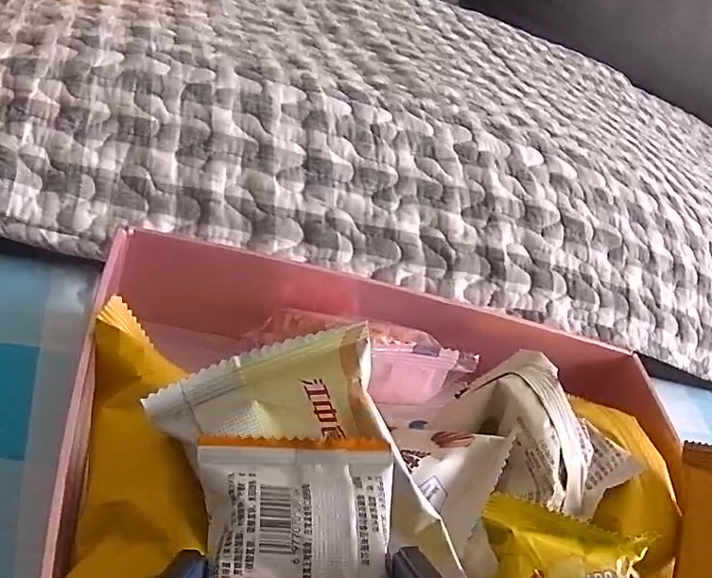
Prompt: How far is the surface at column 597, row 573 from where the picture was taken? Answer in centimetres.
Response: 19 centimetres

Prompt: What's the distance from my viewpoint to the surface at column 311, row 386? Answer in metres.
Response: 0.18 metres

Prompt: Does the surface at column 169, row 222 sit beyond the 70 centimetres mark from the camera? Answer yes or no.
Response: no

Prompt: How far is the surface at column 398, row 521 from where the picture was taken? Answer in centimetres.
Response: 16 centimetres

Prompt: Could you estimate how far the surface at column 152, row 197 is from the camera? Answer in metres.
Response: 0.31 metres

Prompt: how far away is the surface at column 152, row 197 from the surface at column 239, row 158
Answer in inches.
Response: 2 inches

